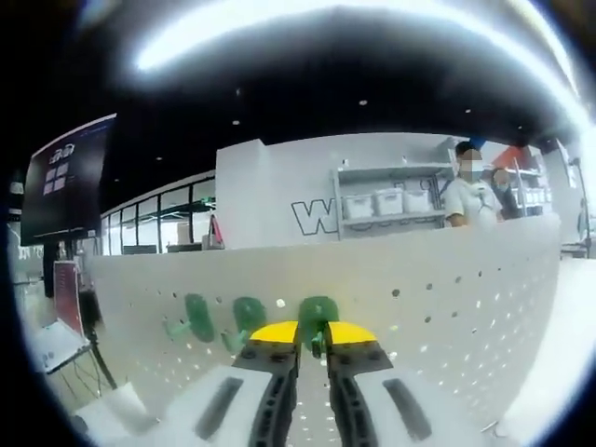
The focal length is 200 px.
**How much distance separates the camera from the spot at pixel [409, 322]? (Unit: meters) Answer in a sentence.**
Measured from the camera, the spot at pixel [409, 322] is 0.114m away.

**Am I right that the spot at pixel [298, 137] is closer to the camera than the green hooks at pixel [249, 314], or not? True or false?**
false

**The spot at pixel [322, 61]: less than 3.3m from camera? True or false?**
true

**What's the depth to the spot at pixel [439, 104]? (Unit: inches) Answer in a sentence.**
The range from the camera to the spot at pixel [439, 104] is 76.4in.

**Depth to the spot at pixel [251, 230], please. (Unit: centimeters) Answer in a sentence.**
The camera is separated from the spot at pixel [251, 230] by 259.4cm.

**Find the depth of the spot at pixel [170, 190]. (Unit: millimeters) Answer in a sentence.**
Relative to the camera, the spot at pixel [170, 190] sits at a depth of 3530mm.

